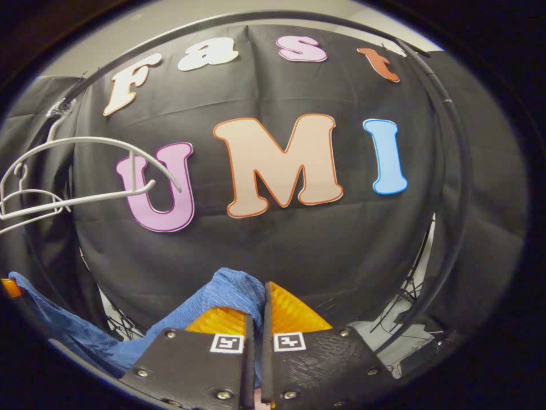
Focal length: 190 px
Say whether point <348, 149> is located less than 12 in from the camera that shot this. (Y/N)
N
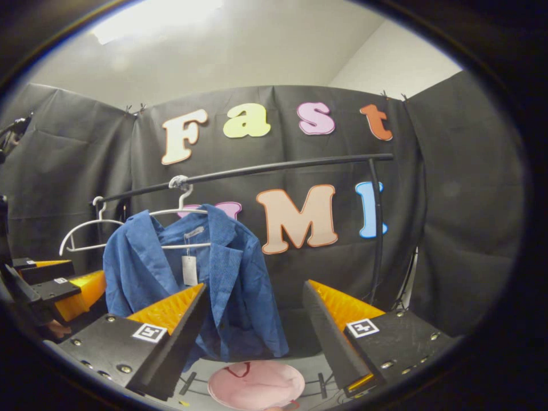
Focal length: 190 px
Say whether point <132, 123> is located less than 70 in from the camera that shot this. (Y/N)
Y
